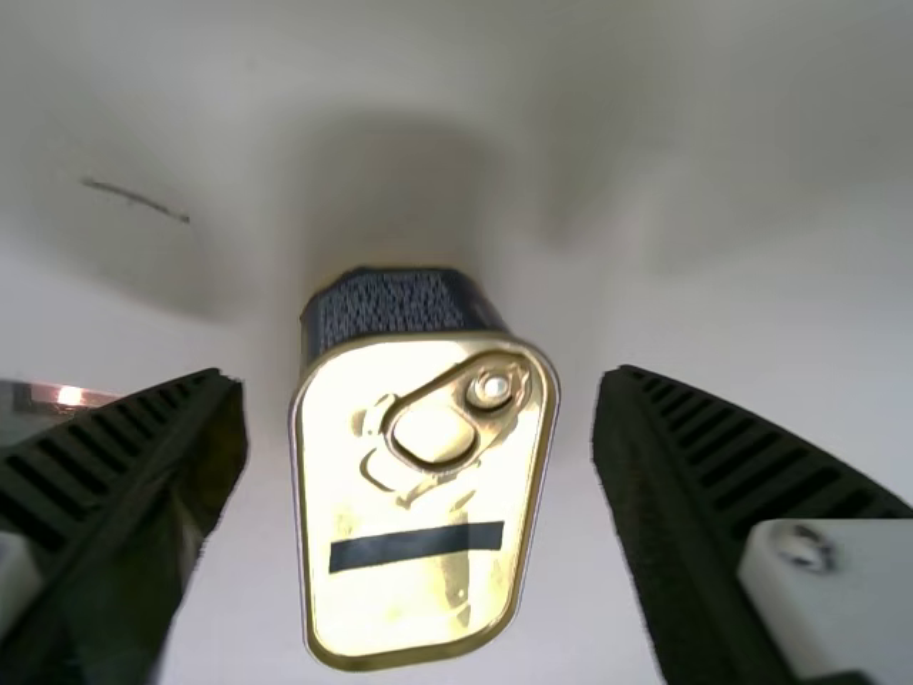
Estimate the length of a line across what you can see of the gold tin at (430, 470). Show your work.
Real span ≈ 5.2 cm
Opposite edges: (293, 470), (544, 470)
Span in the image = 544 − 293 = 251 px
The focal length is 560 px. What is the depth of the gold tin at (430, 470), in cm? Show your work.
Depth = focal length × real span ÷ span in the image = 560 × 5.2 ÷ 251 = 11.6 cm
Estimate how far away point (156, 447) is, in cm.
9.1
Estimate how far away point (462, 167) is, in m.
0.136
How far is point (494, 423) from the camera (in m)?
0.112
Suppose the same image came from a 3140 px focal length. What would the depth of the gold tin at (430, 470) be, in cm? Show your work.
Depth = focal length × real span ÷ span in the image = 3140 × 5.2 ÷ 251 = 65.1 cm
